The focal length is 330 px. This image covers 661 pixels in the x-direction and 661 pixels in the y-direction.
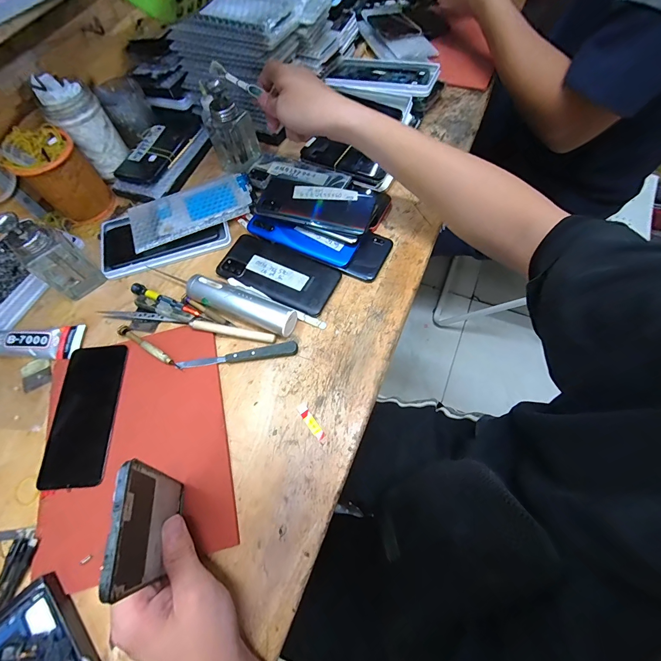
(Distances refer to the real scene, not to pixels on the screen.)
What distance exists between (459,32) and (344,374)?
2.328 feet

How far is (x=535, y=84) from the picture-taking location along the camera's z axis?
0.49 meters

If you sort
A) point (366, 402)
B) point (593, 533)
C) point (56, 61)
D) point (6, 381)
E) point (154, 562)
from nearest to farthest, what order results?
1. point (593, 533)
2. point (154, 562)
3. point (366, 402)
4. point (6, 381)
5. point (56, 61)

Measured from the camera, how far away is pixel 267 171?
510mm

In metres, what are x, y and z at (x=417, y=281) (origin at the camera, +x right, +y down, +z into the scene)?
(0.114, -0.064, 0.424)

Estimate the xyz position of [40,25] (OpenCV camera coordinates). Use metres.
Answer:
(-0.378, -0.398, 0.426)

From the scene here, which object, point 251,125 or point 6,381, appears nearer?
point 6,381

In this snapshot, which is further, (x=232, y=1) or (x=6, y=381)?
(x=232, y=1)

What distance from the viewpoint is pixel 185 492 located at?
334mm

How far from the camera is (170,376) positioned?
387 mm

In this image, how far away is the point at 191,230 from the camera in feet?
1.53

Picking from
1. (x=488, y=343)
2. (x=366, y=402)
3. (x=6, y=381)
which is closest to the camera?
(x=366, y=402)

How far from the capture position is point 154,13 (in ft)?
0.77

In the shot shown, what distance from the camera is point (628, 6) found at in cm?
37.5

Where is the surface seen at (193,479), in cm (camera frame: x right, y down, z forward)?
(-14.3, 15.5, 33.9)

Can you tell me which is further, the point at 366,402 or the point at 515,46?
the point at 515,46

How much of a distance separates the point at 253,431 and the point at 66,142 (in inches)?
18.65

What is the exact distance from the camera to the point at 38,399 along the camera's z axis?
15.35 inches

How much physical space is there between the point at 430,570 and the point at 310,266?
367 mm

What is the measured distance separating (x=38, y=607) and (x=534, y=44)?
35.69 inches

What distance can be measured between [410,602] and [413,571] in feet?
0.10

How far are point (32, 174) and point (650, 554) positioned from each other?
697 mm

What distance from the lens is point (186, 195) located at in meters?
0.49
